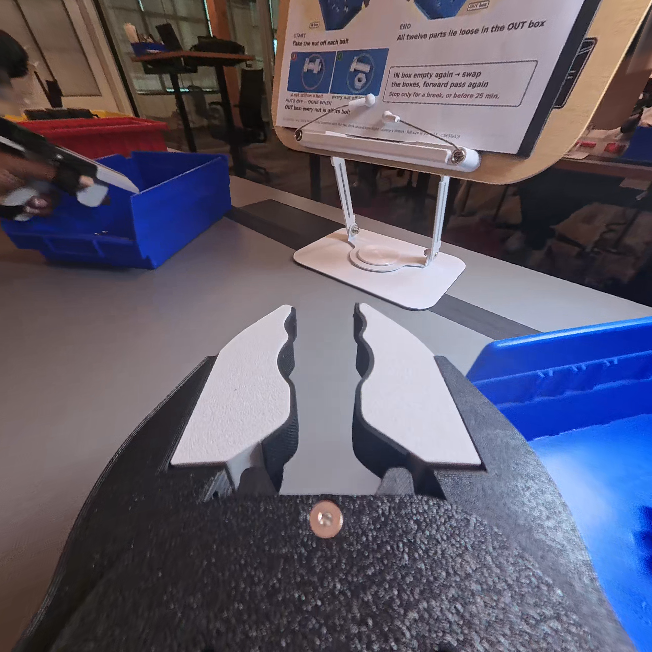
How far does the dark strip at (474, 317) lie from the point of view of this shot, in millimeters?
It's roughly 324 millimeters from the lens.
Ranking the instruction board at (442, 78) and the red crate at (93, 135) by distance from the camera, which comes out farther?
Looks like the red crate.
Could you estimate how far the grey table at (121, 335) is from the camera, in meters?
Somewhere near 0.298 meters.
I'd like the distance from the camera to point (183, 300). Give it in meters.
Estimated at 0.347 meters.
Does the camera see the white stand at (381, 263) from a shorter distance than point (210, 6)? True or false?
true
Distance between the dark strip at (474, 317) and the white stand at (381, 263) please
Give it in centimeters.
The distance is about 14.3 centimeters.
